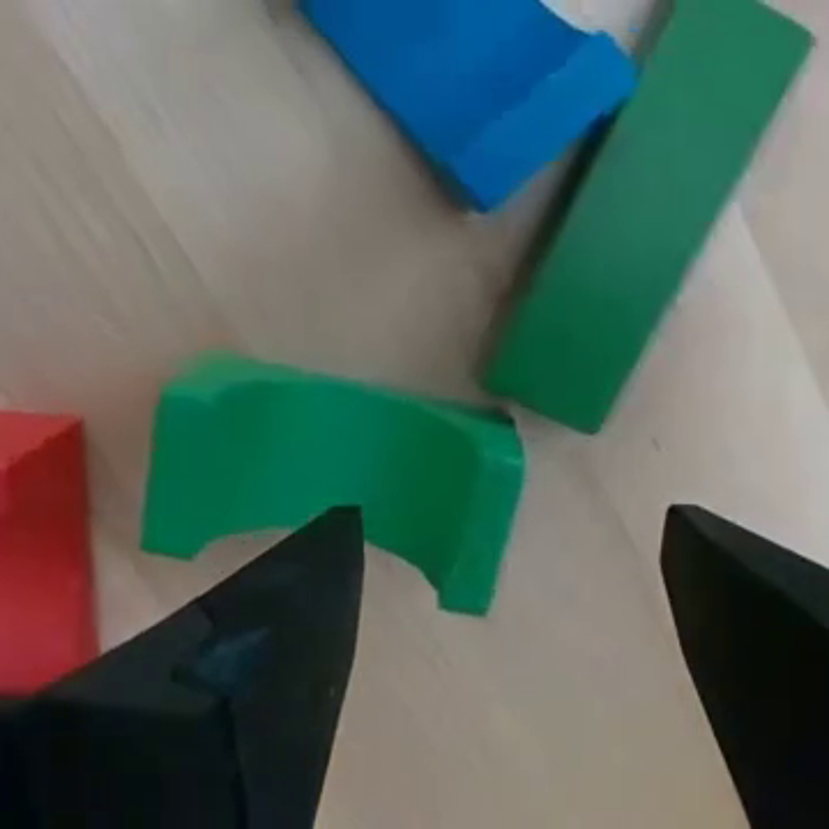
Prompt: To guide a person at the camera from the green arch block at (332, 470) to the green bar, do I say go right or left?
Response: right

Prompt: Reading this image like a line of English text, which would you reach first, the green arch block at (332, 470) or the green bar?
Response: the green arch block

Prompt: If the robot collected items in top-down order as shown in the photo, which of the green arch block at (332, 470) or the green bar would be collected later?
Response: the green arch block

